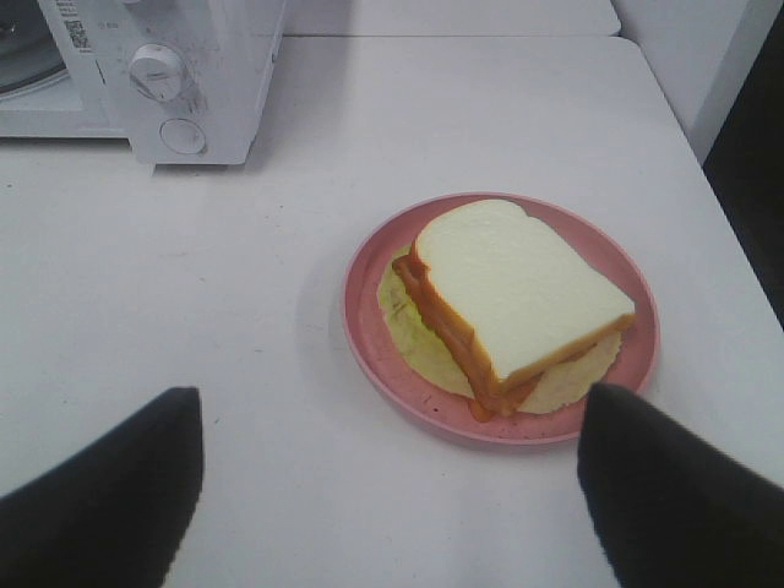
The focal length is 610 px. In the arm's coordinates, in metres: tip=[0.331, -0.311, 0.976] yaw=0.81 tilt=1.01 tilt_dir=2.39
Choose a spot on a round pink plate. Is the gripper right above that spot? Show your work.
Round pink plate: pixel (366, 325)
Going straight down, the gripper lands: below the picture
Offset right in the picture ≈ -0.012 m
Offset up in the picture ≈ 0.175 m
Picture right, in the arm's axes = (cos(yaw), sin(yaw)) = (cos(0.81), sin(0.81)) = (0.689, 0.724)
Picture up, in the arm's axes = (-sin(yaw), cos(yaw)) = (-0.724, 0.689)
Move = offset right × picture right + offset up × picture up = -0.012 × (0.689, 0.724) + 0.175 × (-0.724, 0.689) = (-0.135, 0.112) m
Goal = tip + move = (0.331, -0.311) + (-0.135, 0.112) = (0.196, -0.199) m
Length of the move = √((-0.135)² + 0.112²) = 0.175 m
Lined up (within 0.02 m)? 0.175 ≥ 0.02, so no
